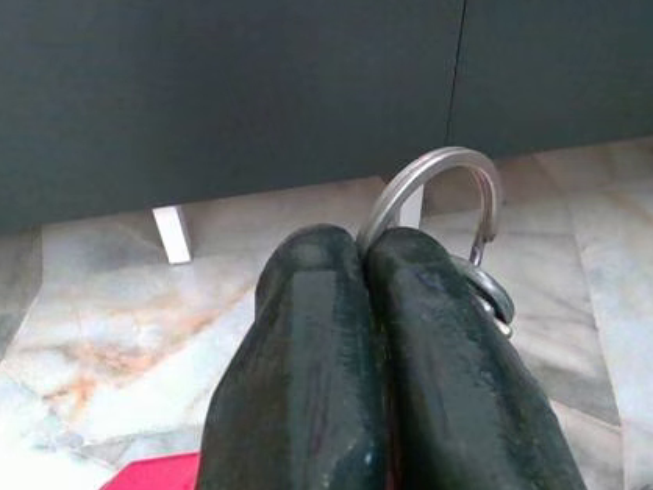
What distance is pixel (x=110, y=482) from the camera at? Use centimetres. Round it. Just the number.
37
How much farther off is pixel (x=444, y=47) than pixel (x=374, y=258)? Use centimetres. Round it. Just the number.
67
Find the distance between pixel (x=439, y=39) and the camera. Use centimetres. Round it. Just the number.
75
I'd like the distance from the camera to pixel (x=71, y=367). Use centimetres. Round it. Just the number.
95
